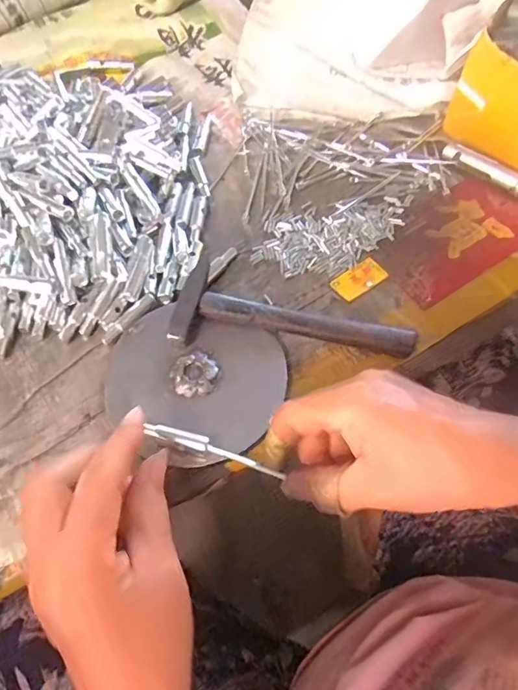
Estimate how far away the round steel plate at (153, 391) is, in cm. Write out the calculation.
Opposite edges: (109, 356), (285, 397)
Physical span across the view ≈ 12.8 cm
Apparent span = √((285 − 109)² + (397 − 356)²) = 181 px
Focal length ≈ 450 px
Depth = focal length × physical span ÷ apparent span = 450 × 12.8 ÷ 181 = 31.8 cm
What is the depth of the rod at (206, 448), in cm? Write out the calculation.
Opposite edges: (143, 427), (285, 475)
Physical span across the view ≈ 9.5 cm
Apparent span = √((285 − 143)² + (475 − 427)²) = 150 px
Depth = focal length × physical span ÷ apparent span = 450 × 9.5 ÷ 150 = 28.5 cm
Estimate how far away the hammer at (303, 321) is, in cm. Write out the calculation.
Opposite edges: (186, 278), (407, 357)
Physical span across the view ≈ 17.6 cm
Apparent span = √((407 − 186)² + (357 − 278)²) = 235 px
Depth = focal length × physical span ÷ apparent span = 450 × 17.6 ÷ 235 = 33.7 cm
